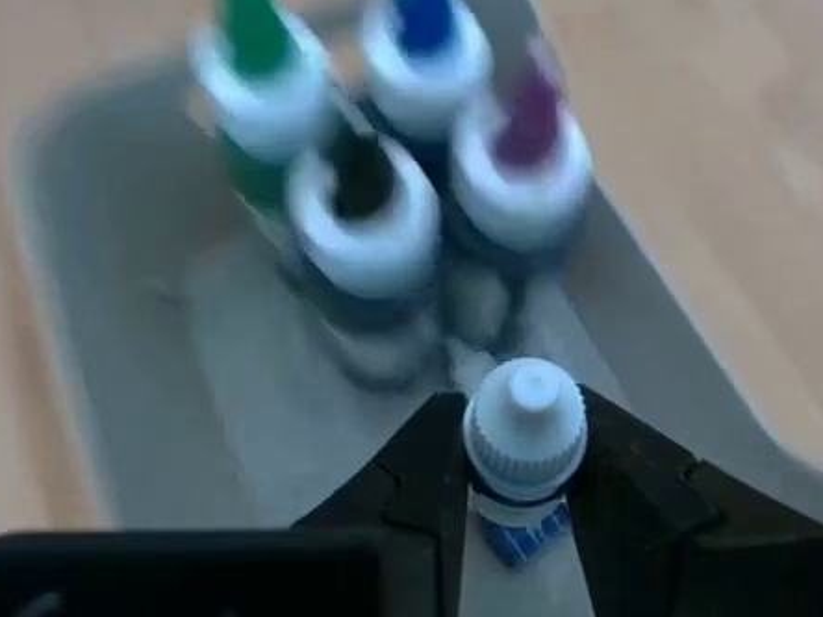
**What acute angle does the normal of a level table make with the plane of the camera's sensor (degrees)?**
roughly 69 deg

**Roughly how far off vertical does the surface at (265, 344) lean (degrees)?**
roughly 89 deg

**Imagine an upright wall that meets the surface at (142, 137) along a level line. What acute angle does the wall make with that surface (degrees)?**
roughly 4 deg

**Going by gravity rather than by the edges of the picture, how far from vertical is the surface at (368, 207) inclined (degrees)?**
roughly 50 deg

